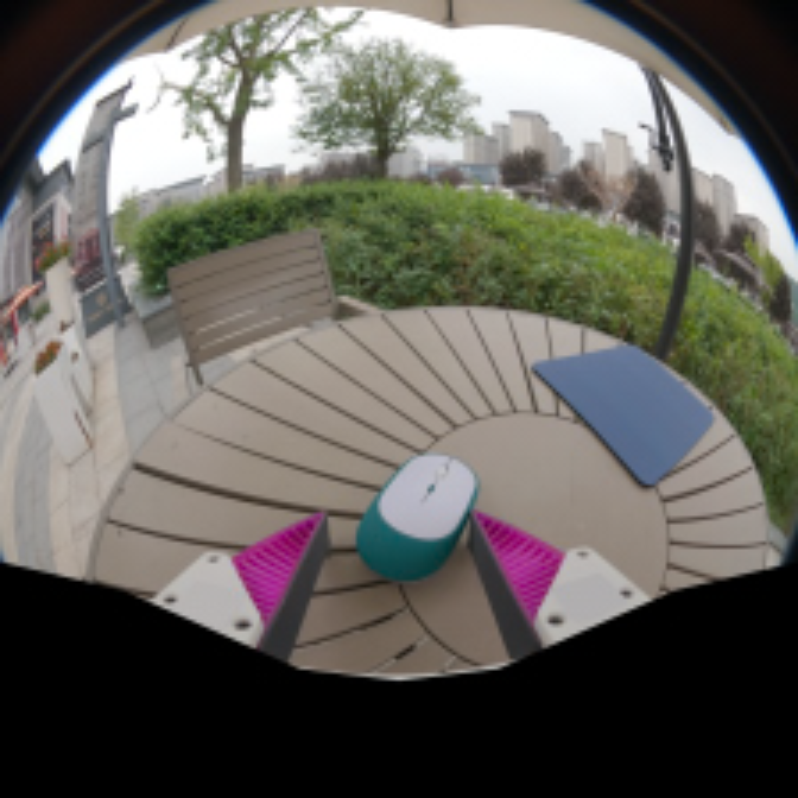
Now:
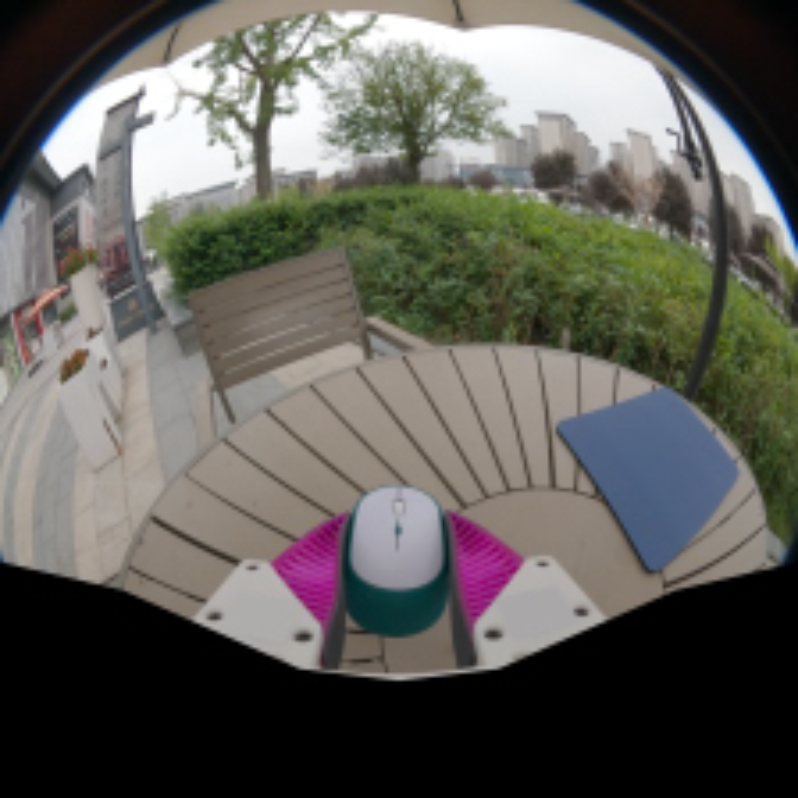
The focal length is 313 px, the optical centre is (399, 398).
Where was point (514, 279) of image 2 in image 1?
[479, 268]
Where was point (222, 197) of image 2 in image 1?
[190, 193]
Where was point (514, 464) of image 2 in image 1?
[497, 394]
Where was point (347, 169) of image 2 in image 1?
[315, 164]
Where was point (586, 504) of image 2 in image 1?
[569, 427]
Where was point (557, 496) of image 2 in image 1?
[541, 420]
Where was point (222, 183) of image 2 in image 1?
[190, 179]
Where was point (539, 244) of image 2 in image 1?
[505, 234]
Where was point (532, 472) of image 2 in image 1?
[514, 400]
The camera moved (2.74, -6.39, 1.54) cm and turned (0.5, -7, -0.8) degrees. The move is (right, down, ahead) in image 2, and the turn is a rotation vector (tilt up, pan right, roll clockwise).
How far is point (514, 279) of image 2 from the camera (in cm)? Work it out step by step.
Same point in image 1: (479, 268)
Lens distortion: too large to triangulate
Depth by eye ≈ 155.7 cm
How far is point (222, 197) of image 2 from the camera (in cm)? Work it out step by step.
Same point in image 1: (190, 193)
Lens distortion: too large to triangulate
Depth by eye ≈ 343.4 cm
